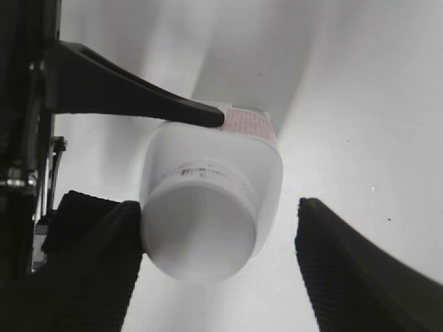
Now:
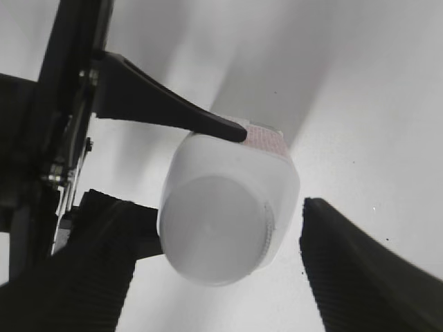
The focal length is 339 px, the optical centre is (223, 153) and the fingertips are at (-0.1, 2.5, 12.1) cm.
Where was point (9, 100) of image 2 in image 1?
out of view
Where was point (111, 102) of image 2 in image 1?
[67, 94]
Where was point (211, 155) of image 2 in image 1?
[186, 143]
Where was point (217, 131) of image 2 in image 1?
[192, 118]
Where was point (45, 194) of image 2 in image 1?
[13, 200]
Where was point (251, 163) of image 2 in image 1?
[230, 149]
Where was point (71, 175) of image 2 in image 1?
[32, 178]
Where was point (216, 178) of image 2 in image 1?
[194, 169]
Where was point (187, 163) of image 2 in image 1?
[162, 154]
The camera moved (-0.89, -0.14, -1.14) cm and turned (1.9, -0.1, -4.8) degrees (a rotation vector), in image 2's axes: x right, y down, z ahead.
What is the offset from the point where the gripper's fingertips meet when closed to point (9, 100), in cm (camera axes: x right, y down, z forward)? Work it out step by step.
Same point in image 1: out of view, so can't triangulate
Depth ≈ 12.8 cm
Right of the camera = (x − centre x) × depth / focal length = (9 − 223) × 12.8 / 339 = -8.1 cm
Down from the camera = (y − centre y) × depth / focal length = (100 − 153) × 12.8 / 339 = -2.0 cm
From the fingertips = (right, down, depth) − fingertips = (-8.1, -2.0, 12.8) − (-0.1, 2.5, 12.1) = (-8.0, -4.5, 0.7) cm
If I closed now, would that point be between the fingertips? no
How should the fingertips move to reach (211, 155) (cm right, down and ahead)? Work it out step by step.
Same point in image 1: (186, 143)
Lens distortion: small
Without the rotation = (186, 143) rotated by (-1.9, 0.1, 4.8) degrees = (187, 151)
Parallax in x = 187 − 211 = -24 px
Pixels from centre = 187 − 223 = -36 px
Depth = (focal length × move right − pixels from centre × move ahead) / parallax = (339 × (-0.89) − (-36) × (-1.14)) / (-24) = (-301.71 − 41.04) / (-24) = -342.75 / (-24) = 14.3 cm
Right of the camera = (x − centre x) × depth / focal length = (211 − 223) × 14.3 / 339 = -0.5 cm
Down from the camera = (y − centre y) × depth / focal length = (155 − 153) × 14.3 / 339 = 0.1 cm
From the fingertips = (right, down, depth) − fingertips = (-0.5, 0.1, 14.3) − (-0.1, 2.5, 12.1) = (-0.4, -2.4, 2.2) cm
If I closed now, would that point be between the fingertips? no
